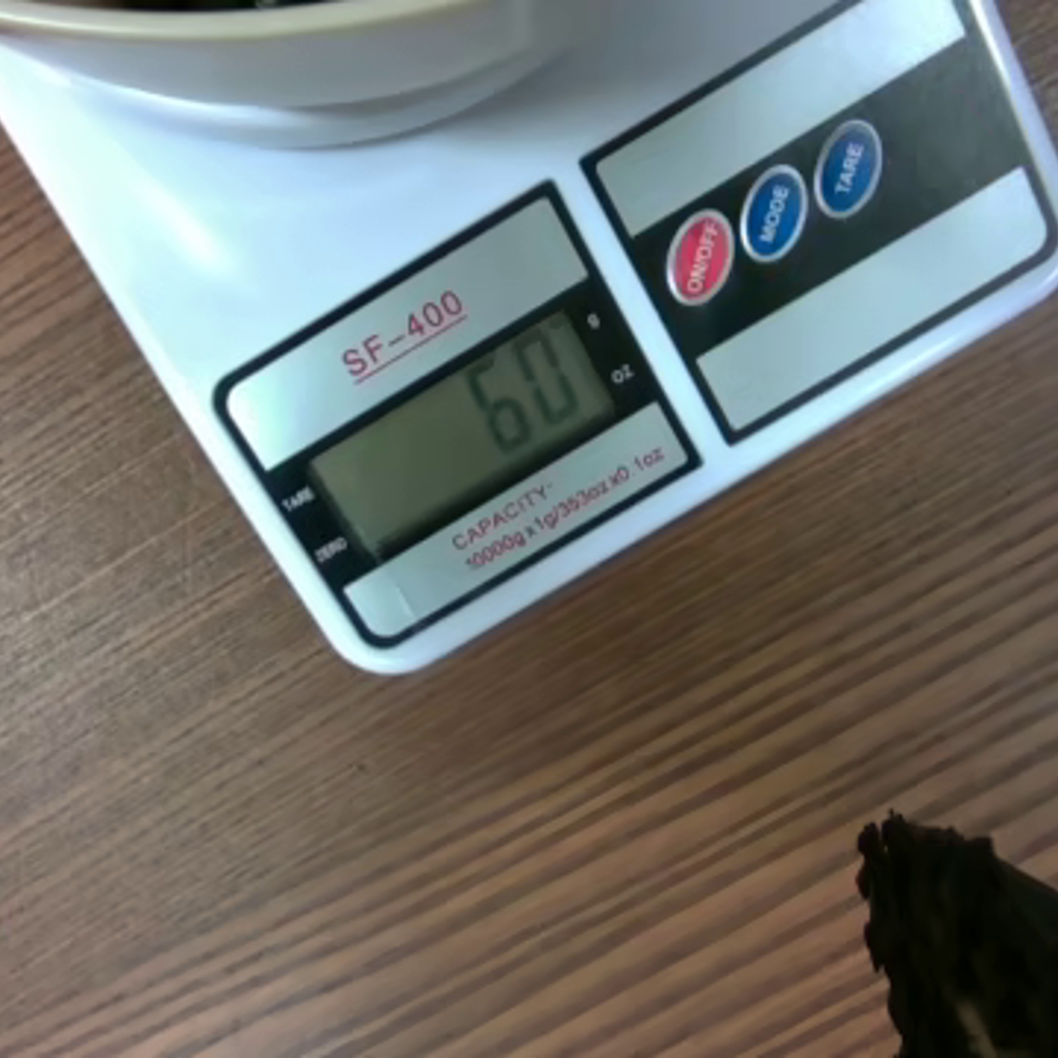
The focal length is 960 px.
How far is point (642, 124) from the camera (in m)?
0.156
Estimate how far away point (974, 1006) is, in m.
0.082
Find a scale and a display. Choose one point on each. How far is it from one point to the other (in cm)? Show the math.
Scale: pixel (501, 321), depth ~ 16.1 cm
Display: pixel (509, 409), depth ~ 16.4 cm
Offset across the image ~ 1.5 cm
Depth offset = 16.4 - 16.1 = 0.3 cm
Total distance = sqrt(offset across the image**2 + depth offset**2) = sqrt(1.5**2 + 0.3**2) = 1.5 cm
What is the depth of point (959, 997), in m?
0.085
